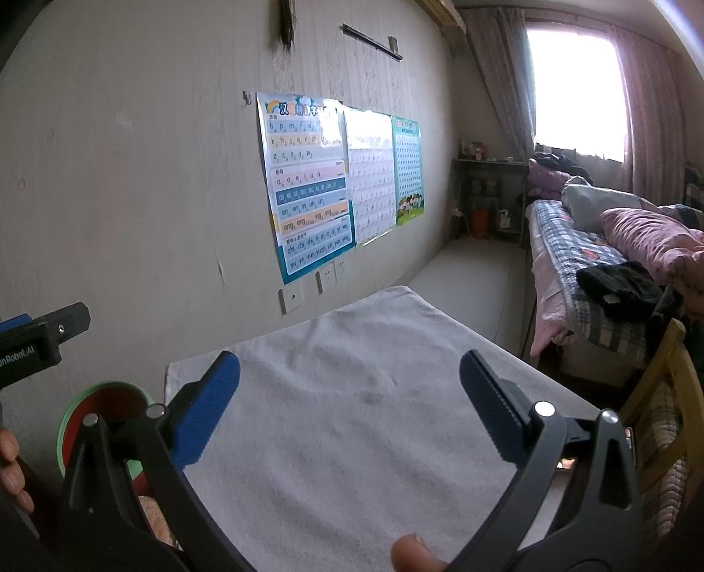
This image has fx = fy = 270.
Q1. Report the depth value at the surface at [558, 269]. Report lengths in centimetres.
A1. Approximately 55.3 centimetres.

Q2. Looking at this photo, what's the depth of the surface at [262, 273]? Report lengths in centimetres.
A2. Approximately 74.3 centimetres.

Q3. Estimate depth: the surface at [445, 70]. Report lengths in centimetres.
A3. Approximately 171.8 centimetres.

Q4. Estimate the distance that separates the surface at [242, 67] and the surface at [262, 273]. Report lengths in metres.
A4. Approximately 0.596 metres.

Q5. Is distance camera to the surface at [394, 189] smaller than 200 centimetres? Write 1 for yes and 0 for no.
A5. 1

